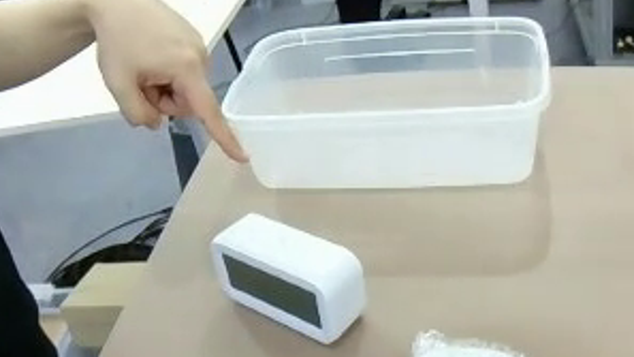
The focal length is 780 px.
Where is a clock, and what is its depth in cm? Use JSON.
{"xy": [299, 278], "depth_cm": 60.8}
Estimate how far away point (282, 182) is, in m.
0.82
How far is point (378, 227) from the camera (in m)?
0.75
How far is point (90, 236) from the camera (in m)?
2.49
